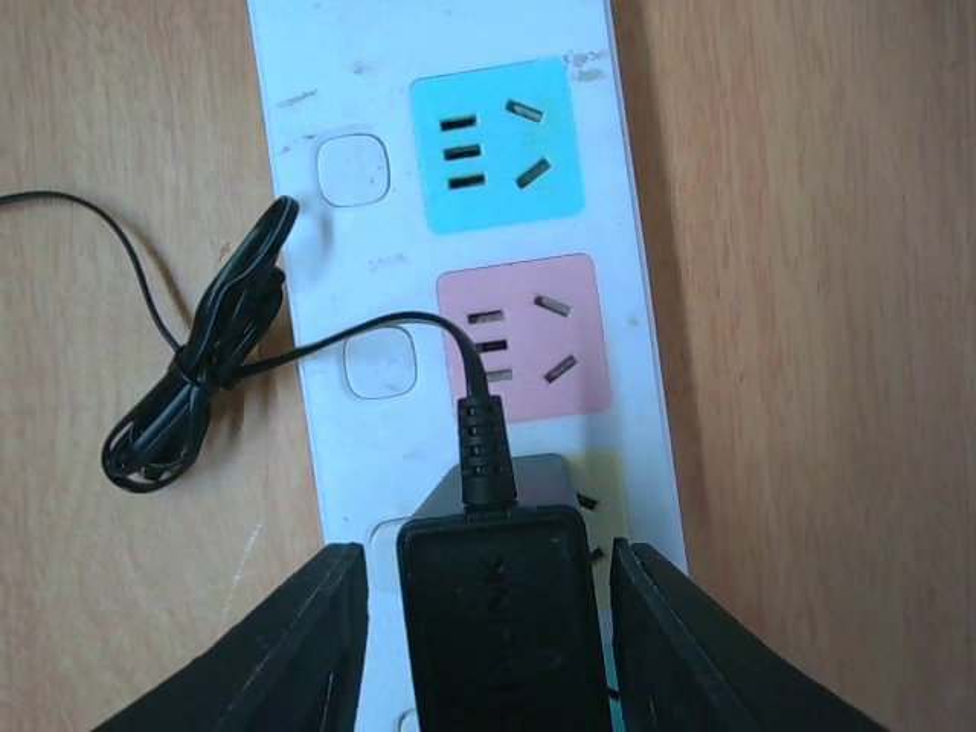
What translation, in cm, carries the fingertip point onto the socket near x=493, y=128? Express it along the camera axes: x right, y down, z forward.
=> 0.1, -8.3, 3.2
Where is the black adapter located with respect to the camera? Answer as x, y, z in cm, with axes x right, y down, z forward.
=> 0.2, 2.9, 7.9
